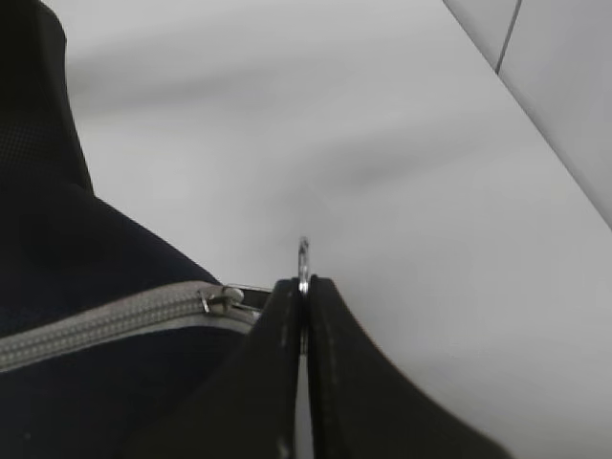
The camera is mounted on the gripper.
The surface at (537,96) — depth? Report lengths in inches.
15.6 inches.
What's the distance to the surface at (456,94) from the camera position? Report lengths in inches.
16.9 inches.
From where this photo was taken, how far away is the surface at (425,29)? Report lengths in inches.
19.1 inches.
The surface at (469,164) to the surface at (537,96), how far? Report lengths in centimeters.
8.7 centimeters.
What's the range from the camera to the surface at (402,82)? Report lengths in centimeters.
44.4 centimeters.
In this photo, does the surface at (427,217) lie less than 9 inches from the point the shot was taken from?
No.
